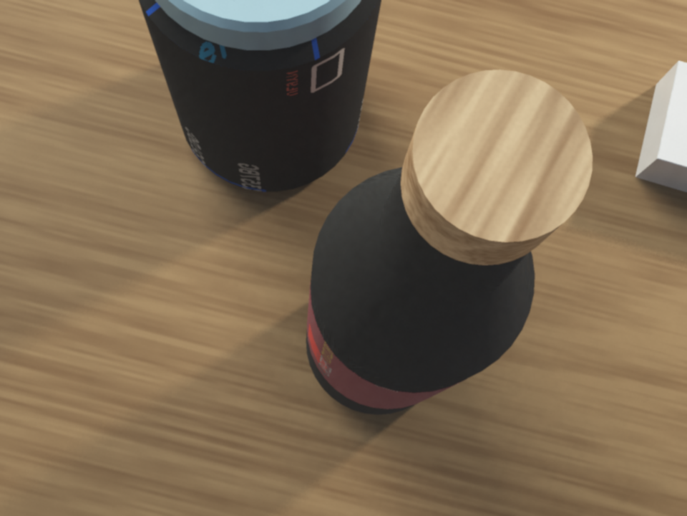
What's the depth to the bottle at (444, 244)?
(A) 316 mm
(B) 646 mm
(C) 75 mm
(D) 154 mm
(D) 154 mm
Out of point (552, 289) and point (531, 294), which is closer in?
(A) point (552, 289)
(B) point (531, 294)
(B) point (531, 294)
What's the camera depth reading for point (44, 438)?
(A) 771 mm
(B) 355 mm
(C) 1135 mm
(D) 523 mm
(B) 355 mm
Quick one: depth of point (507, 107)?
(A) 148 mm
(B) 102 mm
(A) 148 mm
